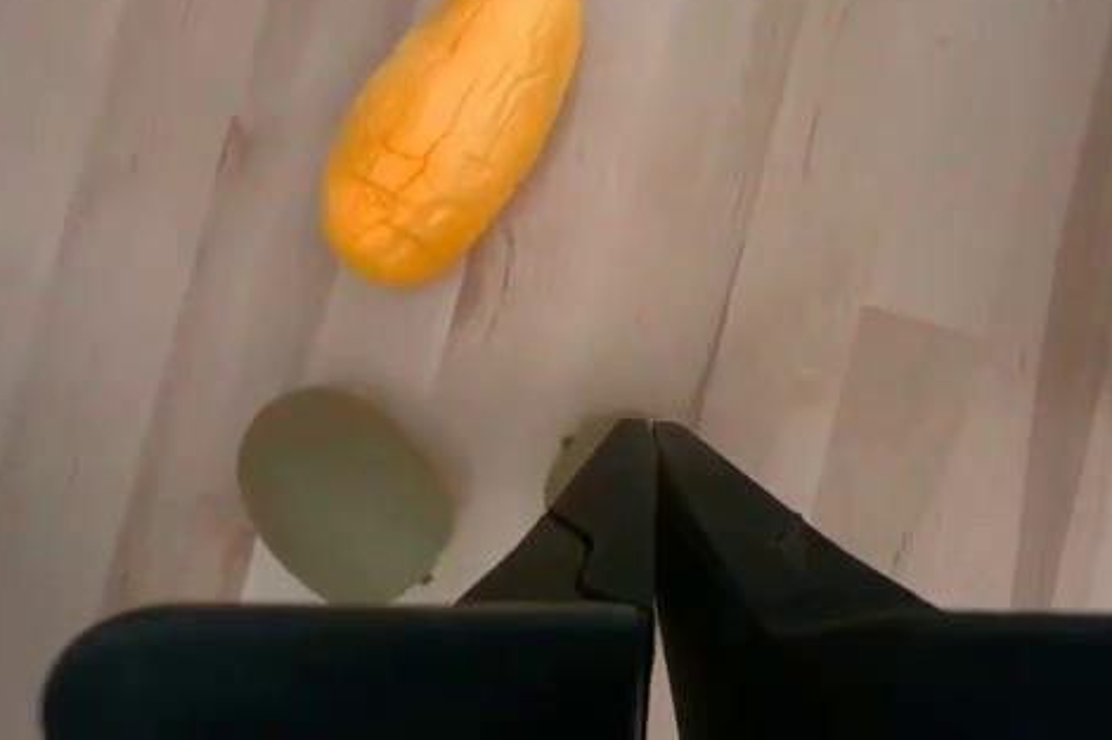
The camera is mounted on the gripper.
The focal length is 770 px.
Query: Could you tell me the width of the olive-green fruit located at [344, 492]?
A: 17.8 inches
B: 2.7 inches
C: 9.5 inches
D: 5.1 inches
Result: B
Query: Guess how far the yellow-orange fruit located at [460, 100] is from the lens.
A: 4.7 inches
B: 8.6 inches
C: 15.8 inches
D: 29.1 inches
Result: B
